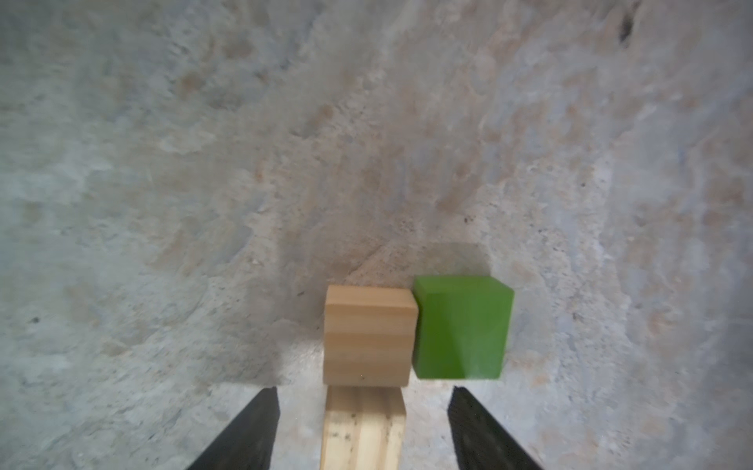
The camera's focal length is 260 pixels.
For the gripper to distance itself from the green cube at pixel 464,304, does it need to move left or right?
left

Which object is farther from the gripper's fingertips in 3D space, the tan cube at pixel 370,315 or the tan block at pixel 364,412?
the tan cube

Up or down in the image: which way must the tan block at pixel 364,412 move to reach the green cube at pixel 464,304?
up

